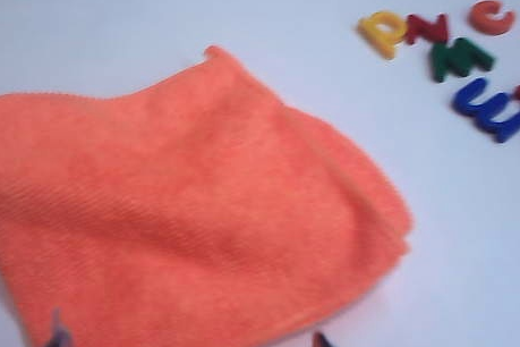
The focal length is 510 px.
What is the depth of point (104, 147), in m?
0.225
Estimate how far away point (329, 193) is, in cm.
21.6
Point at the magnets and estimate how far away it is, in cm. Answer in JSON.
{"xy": [462, 58], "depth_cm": 28.1}
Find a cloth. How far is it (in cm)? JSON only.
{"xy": [175, 218], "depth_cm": 20.1}
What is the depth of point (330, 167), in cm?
22.0
